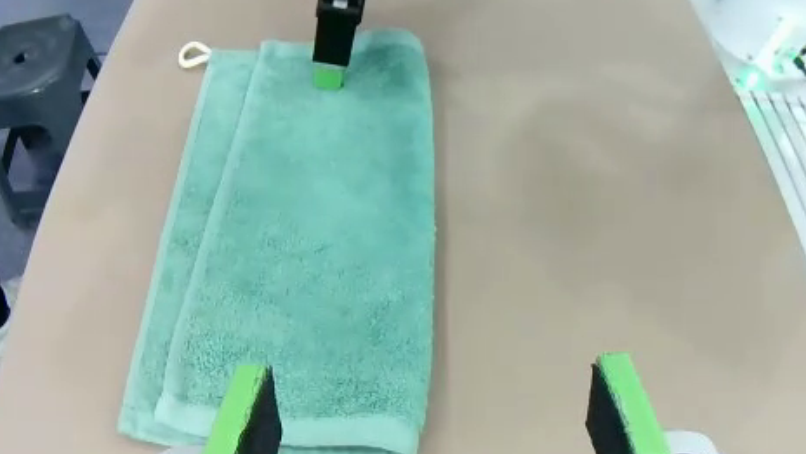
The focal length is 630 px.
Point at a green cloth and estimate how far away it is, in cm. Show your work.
Location: (292, 268)
Edges: (165, 226), (432, 255)
Apparent span = sqrt((432 - 165)^2 + (255 - 226)^2) = 269 px
Real span: about 19.0 cm
Depth = focal length * real span / apparent span = 630 * 19.0 / 269 = 44.5 cm
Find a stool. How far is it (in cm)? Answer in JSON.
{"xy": [23, 89], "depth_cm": 110.9}
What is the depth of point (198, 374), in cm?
36.1
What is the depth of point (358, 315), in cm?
39.6
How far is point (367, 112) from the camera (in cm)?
49.8
